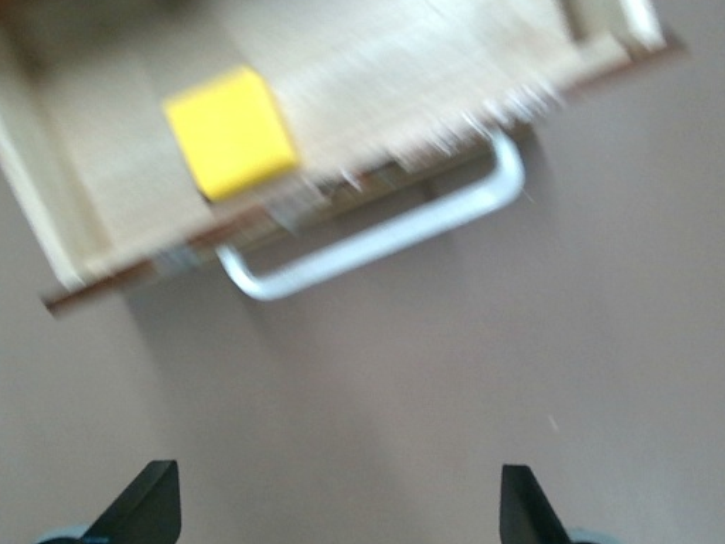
The handle at pixel (378, 241) lies at roughly 29 centimeters from the camera.
Seen from the camera, the block at pixel (230, 132) lies at a depth of 27 centimeters.
Comparing how far pixel (174, 122) and pixel (418, 462) are from the camera, the nearer is pixel (174, 122).
In this photo, of pixel (387, 53) and pixel (511, 252), the one closer to the camera is pixel (387, 53).
From the camera's viewpoint, the farther of pixel (452, 313) and pixel (101, 114) is pixel (452, 313).
The camera depth at pixel (279, 510) is 47 centimeters.
